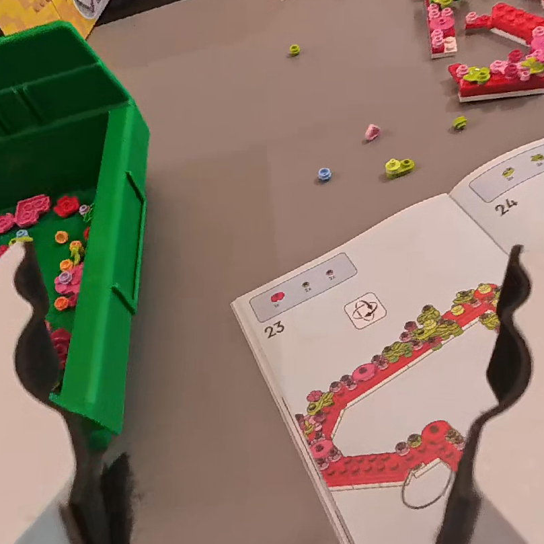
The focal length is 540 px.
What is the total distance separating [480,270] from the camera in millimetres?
252

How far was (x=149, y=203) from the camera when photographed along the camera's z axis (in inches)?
13.55

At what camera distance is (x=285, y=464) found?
22.2cm

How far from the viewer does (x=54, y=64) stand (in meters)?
0.306

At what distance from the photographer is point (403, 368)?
9.21 inches

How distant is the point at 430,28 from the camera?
1.212ft

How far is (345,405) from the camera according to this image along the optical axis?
0.230 meters

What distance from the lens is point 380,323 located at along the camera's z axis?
0.818 ft

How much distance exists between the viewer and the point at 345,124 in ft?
1.133
